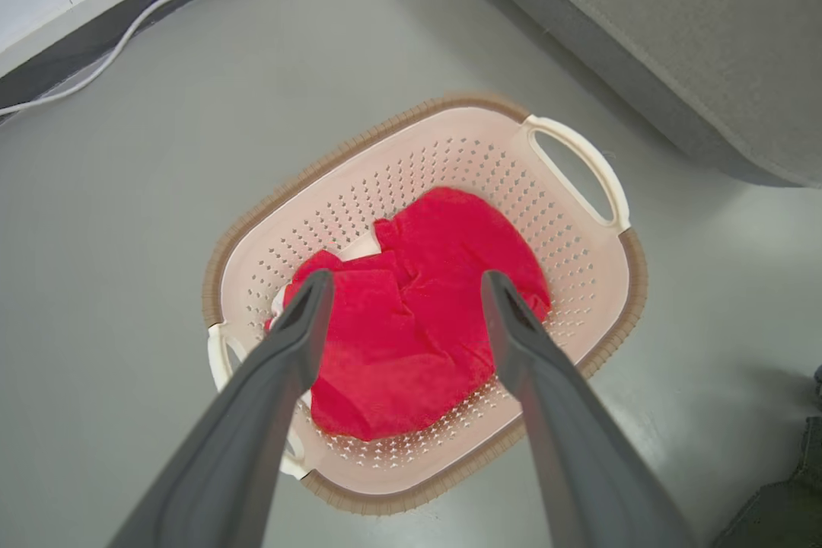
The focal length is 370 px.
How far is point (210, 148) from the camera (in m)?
0.406
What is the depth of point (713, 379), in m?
0.357
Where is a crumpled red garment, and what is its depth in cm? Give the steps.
Position in the image: (418, 320)
Opposite edges: (378, 254), (460, 404)
Size in pixels = sqrt((460 - 378)**2 + (404 - 254)**2) = 171 px
True size ~ 15.6 cm
Depth = focal length * true size / size in pixels = 370 * 15.6 / 171 = 33.8 cm
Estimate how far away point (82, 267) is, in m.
0.371
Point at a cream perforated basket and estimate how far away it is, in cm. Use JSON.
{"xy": [441, 144], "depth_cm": 32.1}
